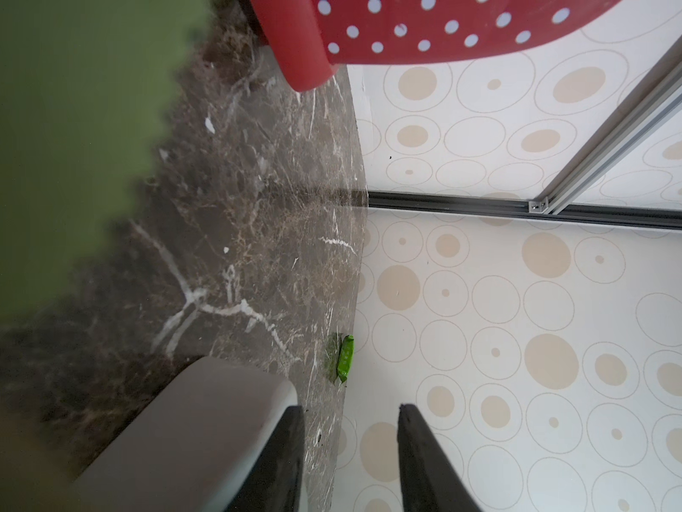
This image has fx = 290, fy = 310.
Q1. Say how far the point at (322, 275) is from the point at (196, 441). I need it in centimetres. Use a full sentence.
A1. Taking depth into account, the point at (322, 275) and the point at (196, 441) are 25.7 cm apart.

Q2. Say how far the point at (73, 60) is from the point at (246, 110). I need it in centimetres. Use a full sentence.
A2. Taking depth into account, the point at (73, 60) and the point at (246, 110) are 8.8 cm apart.

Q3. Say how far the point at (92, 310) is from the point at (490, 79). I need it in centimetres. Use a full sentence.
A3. Taking depth into account, the point at (92, 310) and the point at (490, 79) are 50.7 cm apart.

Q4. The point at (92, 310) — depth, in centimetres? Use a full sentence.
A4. In this image, the depth of the point at (92, 310) is roughly 9.1 cm.

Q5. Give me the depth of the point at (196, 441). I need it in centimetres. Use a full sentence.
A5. Measured from the camera, the point at (196, 441) is 9.6 cm away.

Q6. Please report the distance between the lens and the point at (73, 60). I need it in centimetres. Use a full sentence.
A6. In camera coordinates, the point at (73, 60) has a depth of 8.0 cm.

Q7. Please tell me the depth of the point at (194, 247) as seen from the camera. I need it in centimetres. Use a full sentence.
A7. Seen from the camera, the point at (194, 247) lies at a depth of 13.1 cm.

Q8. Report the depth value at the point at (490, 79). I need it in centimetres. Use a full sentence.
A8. The point at (490, 79) is at a depth of 41.2 cm.

